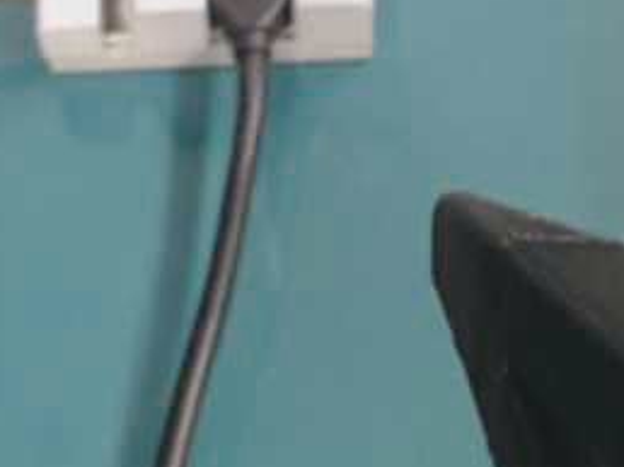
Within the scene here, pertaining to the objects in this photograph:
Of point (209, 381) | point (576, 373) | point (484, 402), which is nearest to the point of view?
point (576, 373)

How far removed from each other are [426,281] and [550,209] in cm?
2.8

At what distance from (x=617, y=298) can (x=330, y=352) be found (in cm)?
16.7

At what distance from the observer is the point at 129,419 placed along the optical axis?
0.285m

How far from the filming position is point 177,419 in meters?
0.274

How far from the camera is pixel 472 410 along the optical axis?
285 millimetres

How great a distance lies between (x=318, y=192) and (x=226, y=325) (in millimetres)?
33

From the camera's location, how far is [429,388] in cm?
28.7

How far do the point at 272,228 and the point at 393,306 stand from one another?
28 mm

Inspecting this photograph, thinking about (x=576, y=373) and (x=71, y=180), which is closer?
(x=576, y=373)

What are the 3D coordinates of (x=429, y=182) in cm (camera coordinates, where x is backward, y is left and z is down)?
(-30.3, -2.3, -1.0)

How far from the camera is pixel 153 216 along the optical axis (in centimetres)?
30.0

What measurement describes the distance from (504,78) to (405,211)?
0.117ft

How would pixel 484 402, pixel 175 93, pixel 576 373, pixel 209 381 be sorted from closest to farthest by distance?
pixel 576 373 → pixel 484 402 → pixel 209 381 → pixel 175 93

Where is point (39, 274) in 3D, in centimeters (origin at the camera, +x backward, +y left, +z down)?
(-29.6, 5.3, 0.8)

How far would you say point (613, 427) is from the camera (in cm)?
12.1

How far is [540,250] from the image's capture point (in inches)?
5.49

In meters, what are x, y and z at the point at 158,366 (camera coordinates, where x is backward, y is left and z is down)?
(-0.289, 0.029, 0.025)

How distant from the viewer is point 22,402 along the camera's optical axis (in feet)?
0.937

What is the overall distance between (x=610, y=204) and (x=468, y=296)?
0.151m

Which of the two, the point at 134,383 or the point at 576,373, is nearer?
the point at 576,373

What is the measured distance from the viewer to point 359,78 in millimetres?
312
